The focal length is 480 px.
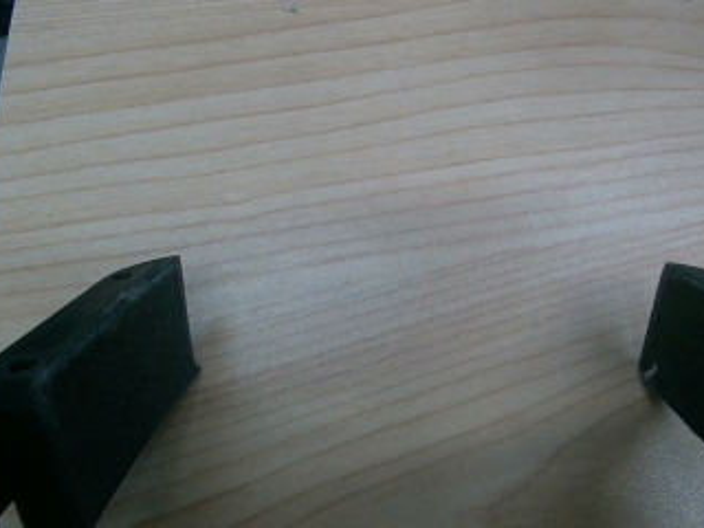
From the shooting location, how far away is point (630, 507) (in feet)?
0.284

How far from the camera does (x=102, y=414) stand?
0.065 metres

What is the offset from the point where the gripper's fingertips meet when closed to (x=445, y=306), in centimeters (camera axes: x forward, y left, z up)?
(-0.9, -0.6, -0.2)

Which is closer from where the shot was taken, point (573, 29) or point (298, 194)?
point (298, 194)

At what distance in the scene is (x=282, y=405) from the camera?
0.097m

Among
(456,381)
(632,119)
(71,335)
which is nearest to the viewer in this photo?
(71,335)

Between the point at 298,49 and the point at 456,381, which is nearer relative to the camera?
the point at 456,381

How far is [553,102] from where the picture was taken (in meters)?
0.128

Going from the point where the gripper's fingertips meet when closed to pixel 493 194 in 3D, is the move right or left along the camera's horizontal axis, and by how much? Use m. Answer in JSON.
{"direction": "right", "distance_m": 0.021}

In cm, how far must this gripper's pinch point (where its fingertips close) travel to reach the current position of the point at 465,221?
2.2

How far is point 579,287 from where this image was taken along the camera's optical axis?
0.105 meters

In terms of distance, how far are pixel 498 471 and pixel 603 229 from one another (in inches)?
2.42

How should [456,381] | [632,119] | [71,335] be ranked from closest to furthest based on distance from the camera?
[71,335]
[456,381]
[632,119]

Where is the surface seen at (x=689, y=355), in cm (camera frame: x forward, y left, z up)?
(7.5, -5.5, -1.5)

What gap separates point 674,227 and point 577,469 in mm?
63

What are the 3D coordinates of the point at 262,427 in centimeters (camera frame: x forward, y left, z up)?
(9.5, 1.7, -3.2)

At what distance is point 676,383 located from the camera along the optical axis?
7.8 cm

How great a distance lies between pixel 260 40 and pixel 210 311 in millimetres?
83

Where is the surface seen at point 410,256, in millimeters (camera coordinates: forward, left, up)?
(110, -14, 2)

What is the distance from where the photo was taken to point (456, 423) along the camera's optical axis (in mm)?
94

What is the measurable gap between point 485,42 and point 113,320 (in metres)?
0.125

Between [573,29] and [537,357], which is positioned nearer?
[537,357]

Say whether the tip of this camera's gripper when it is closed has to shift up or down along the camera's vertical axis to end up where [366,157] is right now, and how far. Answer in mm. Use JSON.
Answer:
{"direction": "up", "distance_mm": 35}

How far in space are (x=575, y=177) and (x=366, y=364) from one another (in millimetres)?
71

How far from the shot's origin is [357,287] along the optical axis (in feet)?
0.351

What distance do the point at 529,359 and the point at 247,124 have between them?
0.090m

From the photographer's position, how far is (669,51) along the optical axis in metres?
0.135
